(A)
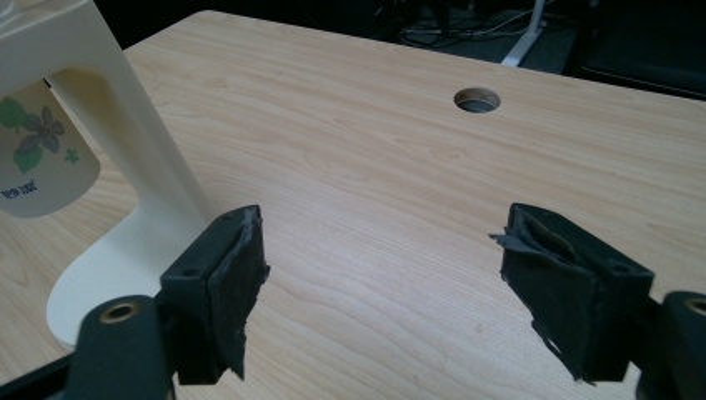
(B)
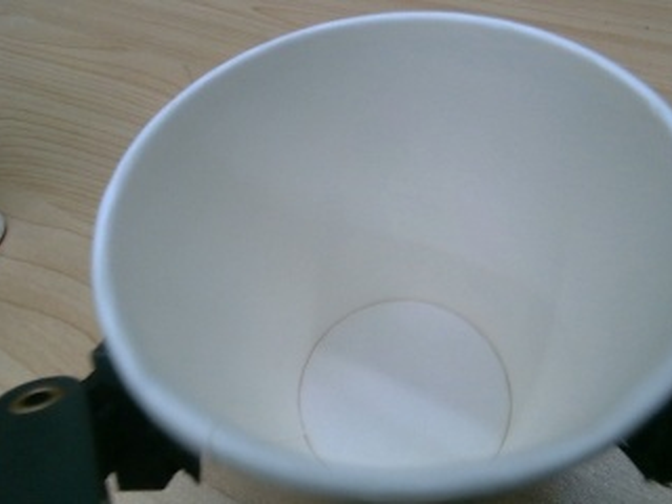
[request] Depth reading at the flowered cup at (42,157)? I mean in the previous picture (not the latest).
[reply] I'd say 7 inches.
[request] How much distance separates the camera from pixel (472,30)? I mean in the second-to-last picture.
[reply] It's 75 inches away.
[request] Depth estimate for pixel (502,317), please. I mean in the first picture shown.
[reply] Estimated at 9 inches.
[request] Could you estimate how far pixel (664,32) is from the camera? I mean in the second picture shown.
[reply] That's 8 inches.
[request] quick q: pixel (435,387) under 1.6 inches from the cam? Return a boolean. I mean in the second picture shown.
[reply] false
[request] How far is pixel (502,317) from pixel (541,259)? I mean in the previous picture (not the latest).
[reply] Close to 7 inches.
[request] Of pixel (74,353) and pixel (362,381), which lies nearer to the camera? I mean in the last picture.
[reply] Pixel (362,381) is nearer the lens.
